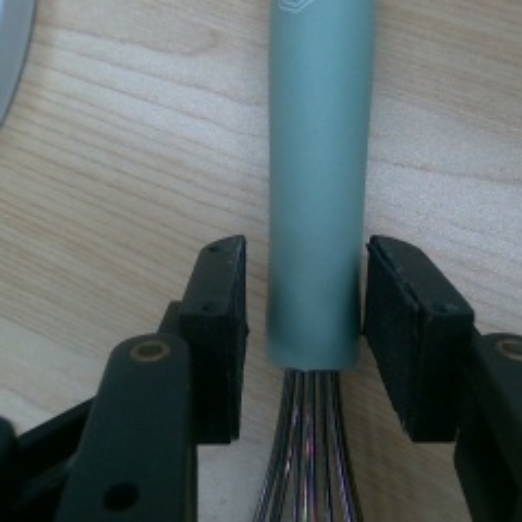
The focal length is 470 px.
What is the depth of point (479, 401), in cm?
6.8
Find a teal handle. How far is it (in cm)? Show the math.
Pixel: (320, 27)
Opposite edges: (271, 184), (365, 185)
Apparent size = √((365 - 271)² + (185 - 184)²) = 94 px
Real size ≈ 1.8 cm
Depth = focal length · real size / apparent size = 470 · 1.8 / 94 = 9.0 cm
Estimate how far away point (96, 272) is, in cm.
13.3
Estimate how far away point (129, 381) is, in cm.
6.4
